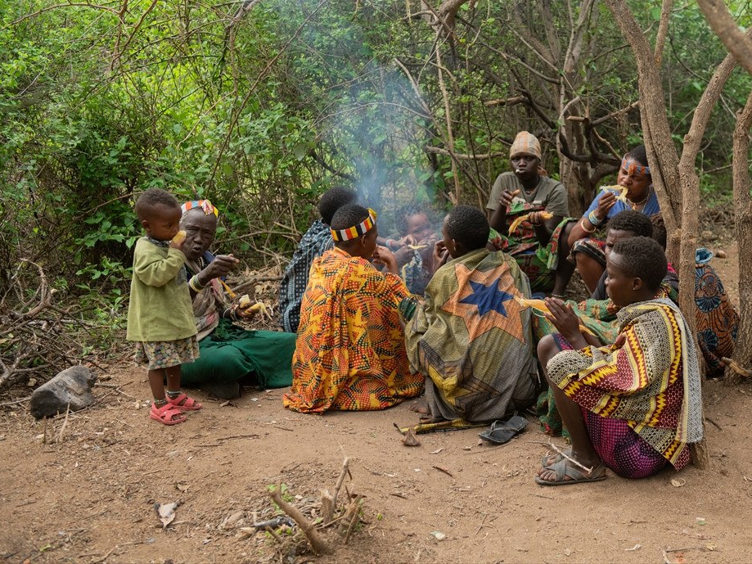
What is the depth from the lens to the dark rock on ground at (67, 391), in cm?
430.9
